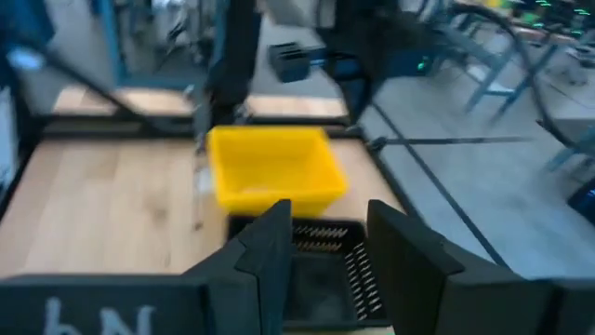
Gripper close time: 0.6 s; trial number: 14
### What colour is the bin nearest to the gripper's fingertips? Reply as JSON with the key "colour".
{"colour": "black"}

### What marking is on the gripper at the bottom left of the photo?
White handwritten-looking letters

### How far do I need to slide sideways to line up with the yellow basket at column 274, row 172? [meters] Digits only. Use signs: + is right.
-0.045

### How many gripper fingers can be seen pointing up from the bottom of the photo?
Two fingers

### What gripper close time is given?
The gripper close time is 0.6 s.

